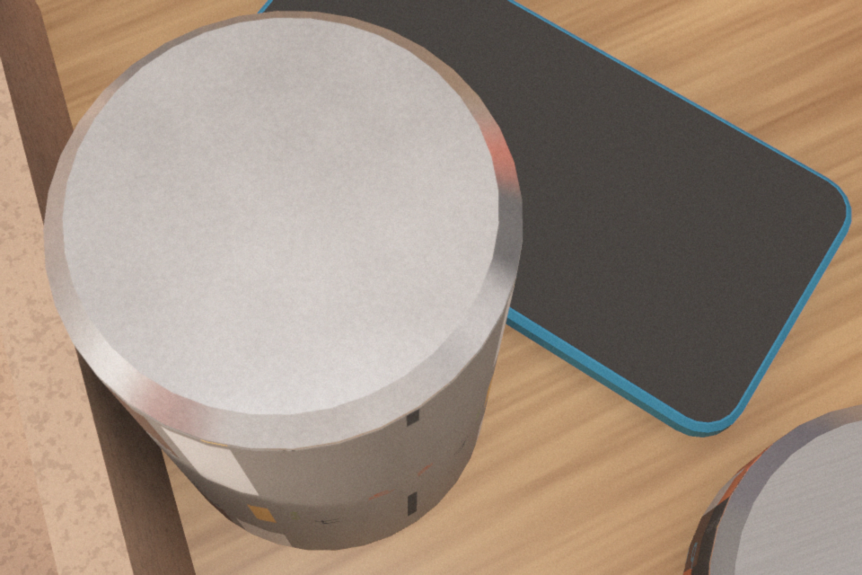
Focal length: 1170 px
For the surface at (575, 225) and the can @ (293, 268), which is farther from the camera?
The surface at (575, 225)
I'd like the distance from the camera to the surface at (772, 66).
About 0.315 m
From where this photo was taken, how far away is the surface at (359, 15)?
About 0.309 m
